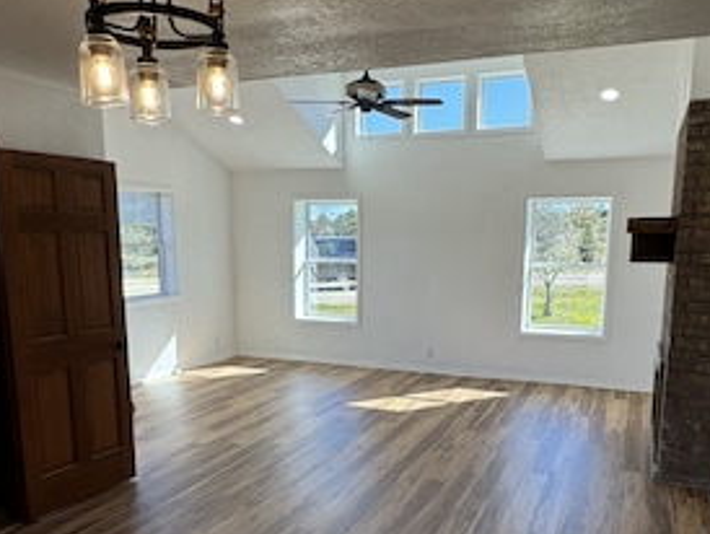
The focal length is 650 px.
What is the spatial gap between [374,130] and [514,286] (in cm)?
234

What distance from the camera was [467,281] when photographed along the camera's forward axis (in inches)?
283

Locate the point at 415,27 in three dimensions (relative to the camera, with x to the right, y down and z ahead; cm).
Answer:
(26, -98, 294)

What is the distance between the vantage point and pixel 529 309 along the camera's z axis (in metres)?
6.99

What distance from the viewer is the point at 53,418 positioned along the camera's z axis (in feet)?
11.7

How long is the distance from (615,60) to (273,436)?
12.5 feet

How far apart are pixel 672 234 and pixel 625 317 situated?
2.68 meters

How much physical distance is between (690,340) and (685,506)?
997 mm

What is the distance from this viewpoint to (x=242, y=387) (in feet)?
22.0

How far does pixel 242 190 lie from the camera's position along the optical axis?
8.33 m

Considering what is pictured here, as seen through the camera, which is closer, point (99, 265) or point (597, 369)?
point (99, 265)

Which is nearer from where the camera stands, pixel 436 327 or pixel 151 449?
pixel 151 449

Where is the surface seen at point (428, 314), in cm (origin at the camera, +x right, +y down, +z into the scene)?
(85, 62, 739)

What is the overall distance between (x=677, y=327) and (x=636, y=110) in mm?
2386

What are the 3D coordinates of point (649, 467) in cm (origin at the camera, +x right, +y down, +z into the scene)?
(200, 139, 423)

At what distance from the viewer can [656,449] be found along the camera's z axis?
13.5ft

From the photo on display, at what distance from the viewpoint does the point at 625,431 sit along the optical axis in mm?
5069

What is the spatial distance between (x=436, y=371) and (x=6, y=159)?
514 cm

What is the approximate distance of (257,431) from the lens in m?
5.14

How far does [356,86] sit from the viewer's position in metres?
5.01

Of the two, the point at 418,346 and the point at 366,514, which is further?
the point at 418,346

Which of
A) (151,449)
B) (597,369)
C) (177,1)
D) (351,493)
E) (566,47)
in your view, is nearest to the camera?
(177,1)

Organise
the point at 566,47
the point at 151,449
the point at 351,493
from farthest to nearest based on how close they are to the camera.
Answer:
the point at 151,449 → the point at 351,493 → the point at 566,47
